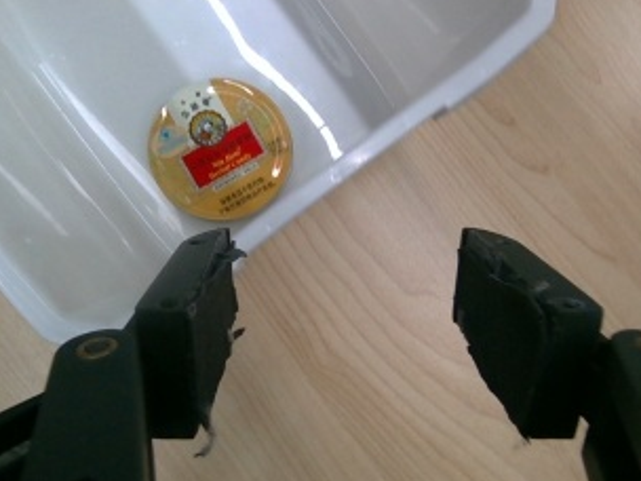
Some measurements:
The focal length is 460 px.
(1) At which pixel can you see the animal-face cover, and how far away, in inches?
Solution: Not visible.
(2) Locate the red label with one point.
Solution: 220,146
